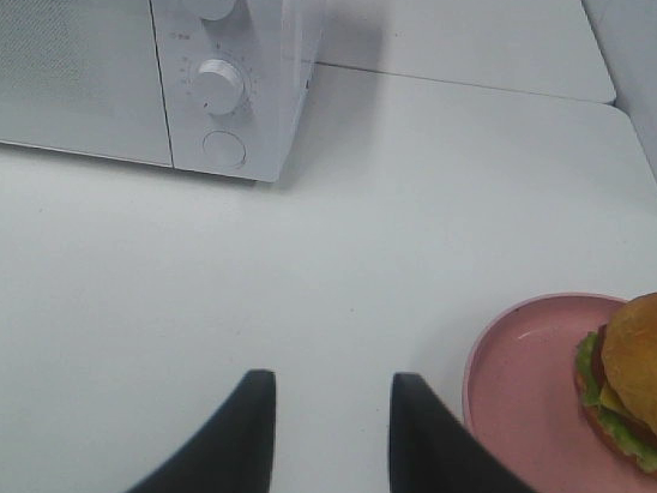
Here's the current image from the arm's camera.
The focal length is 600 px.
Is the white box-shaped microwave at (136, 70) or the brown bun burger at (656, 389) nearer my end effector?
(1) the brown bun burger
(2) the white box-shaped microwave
(1)
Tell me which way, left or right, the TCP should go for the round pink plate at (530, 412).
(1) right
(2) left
(1)
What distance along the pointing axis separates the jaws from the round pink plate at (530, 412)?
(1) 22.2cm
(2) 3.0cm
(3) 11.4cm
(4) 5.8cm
(1)
